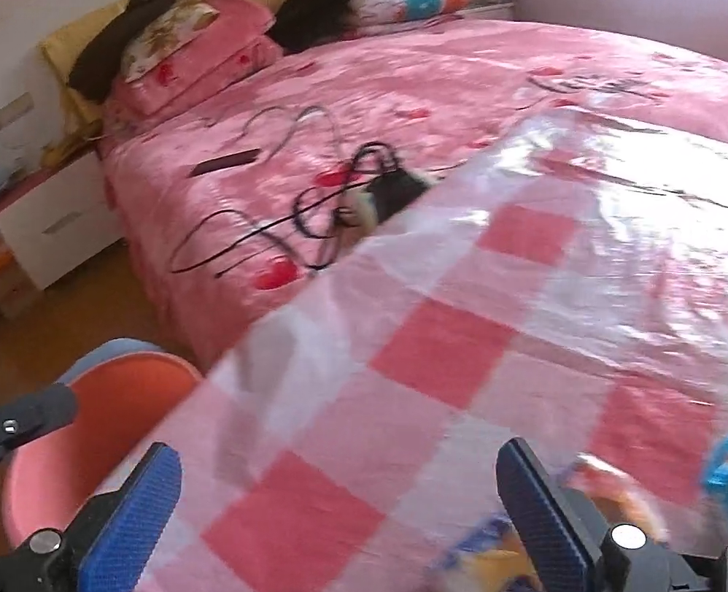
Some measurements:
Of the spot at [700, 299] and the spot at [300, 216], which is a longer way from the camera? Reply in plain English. The spot at [300, 216] is further.
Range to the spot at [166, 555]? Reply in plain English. Roughly 15.0 centimeters from the viewpoint.
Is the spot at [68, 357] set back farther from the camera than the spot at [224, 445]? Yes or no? yes
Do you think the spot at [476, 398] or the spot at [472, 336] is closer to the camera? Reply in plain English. The spot at [476, 398] is the nearer one.
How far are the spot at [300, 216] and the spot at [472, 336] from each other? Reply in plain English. Approximately 38.3 centimeters.
